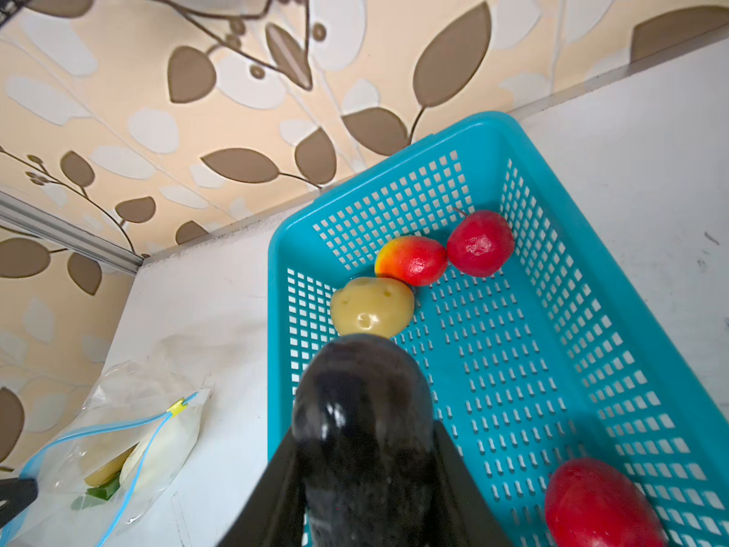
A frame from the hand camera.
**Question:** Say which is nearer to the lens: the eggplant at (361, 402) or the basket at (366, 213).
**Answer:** eggplant

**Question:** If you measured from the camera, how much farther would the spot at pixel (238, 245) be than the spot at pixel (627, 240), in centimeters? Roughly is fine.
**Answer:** 27

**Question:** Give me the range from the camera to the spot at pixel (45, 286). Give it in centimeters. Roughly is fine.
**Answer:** 60

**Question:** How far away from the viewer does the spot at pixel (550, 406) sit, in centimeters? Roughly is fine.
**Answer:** 26

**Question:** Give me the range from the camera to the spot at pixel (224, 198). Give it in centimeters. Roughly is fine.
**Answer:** 55

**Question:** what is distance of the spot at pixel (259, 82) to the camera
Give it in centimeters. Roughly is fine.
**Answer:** 38

